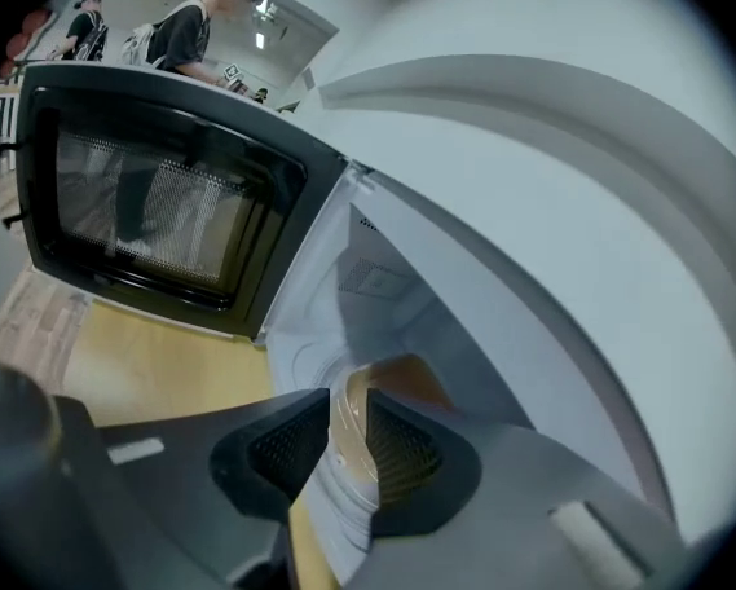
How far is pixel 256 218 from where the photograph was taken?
0.471ft

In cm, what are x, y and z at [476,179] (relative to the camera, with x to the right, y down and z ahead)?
(5.2, -5.4, 7.9)

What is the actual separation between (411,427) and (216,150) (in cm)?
20.0

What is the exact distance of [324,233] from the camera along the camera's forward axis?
0.529 ft

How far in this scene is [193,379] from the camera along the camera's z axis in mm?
159

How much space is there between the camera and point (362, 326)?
0.325 meters

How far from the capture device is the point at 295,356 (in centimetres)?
22.0

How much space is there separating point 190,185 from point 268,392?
234 millimetres

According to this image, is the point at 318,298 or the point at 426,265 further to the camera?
the point at 318,298

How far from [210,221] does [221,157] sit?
0.200 ft

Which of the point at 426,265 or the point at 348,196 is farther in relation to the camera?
the point at 348,196

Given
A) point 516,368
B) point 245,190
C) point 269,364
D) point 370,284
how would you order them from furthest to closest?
point 370,284
point 269,364
point 245,190
point 516,368

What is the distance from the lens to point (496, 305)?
0.213 feet

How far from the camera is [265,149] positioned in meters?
0.107

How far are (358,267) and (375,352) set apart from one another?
0.145m

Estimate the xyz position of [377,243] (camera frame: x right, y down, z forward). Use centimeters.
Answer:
(1.0, -5.6, 21.0)

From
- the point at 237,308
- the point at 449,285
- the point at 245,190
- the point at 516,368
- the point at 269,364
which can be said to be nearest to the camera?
the point at 516,368

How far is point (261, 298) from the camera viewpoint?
195mm

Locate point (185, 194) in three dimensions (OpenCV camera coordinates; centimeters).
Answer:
(-14.8, -8.4, 11.1)

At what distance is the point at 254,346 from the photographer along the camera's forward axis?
23.3 cm

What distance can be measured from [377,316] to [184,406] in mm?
304

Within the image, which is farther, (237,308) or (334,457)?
(237,308)

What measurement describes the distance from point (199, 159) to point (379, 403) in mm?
201
